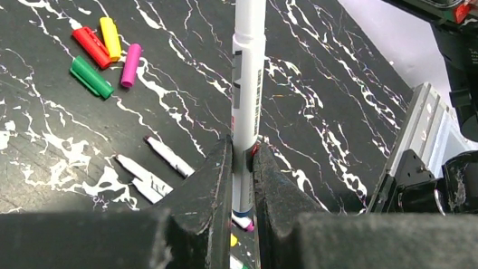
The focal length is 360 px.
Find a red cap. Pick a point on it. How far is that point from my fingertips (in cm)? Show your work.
Where the fingertips would meet: pixel (242, 152), depth ≈ 14.9 cm
Red cap: pixel (85, 36), depth ≈ 31.4 cm
Forward = object depth - fingertip depth = 31.4 - 14.9 = 16.5 cm
Right of the fingertips ≈ -14.2 cm
Down from the fingertips ≈ -8.2 cm
Distance = √(forward² + right² + down²) = √(16.5² + (-14.2)² + (-8.2)²) = 23.3 cm
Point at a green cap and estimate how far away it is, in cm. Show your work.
Pixel: (81, 69)
Edges: (72, 61), (109, 95)
Apparent span = √((109 - 72)² + (95 - 61)²) = 50 px
Real span ≈ 4.1 cm
Depth = focal length × real span / apparent span = 360 × 4.1 / 50 = 29.5 cm
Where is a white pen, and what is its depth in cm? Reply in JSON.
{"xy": [248, 46], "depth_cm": 10.7}
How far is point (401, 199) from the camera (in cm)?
46.8
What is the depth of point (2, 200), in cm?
24.1
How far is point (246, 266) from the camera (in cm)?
32.1
